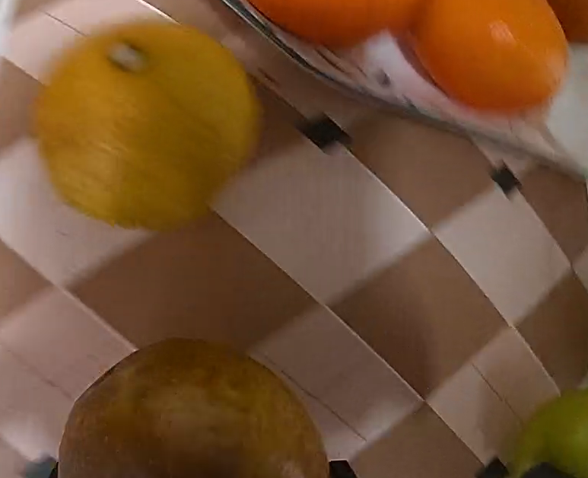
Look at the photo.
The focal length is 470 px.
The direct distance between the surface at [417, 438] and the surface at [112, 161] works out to 5.3 in.
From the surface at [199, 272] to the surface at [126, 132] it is 2.3 in.
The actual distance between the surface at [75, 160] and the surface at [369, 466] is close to 5.2 in.
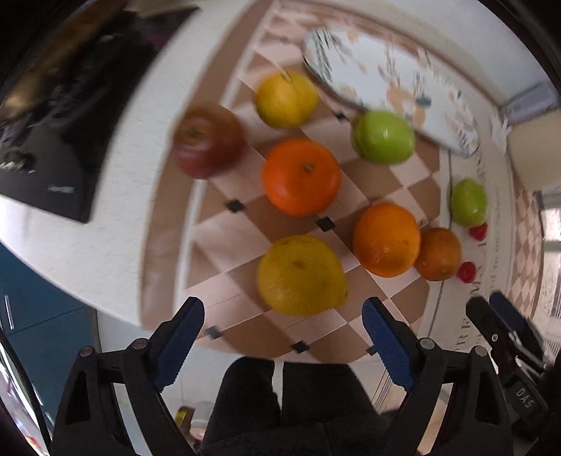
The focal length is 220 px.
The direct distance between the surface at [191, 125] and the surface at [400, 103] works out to 10.5 in.
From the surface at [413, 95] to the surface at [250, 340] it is 15.4 in.
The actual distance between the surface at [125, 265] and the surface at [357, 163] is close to 11.2 in.
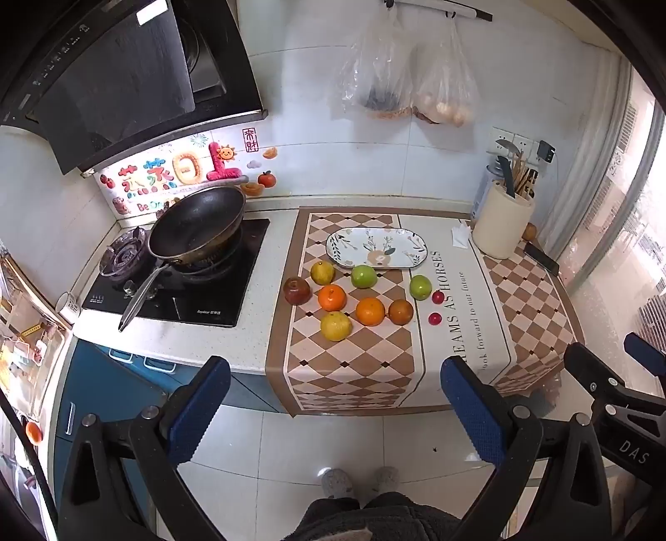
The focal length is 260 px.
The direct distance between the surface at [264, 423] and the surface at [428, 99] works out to 56.0 in.
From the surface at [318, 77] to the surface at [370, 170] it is 13.2 in.
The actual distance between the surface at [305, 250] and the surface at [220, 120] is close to 17.2 in.
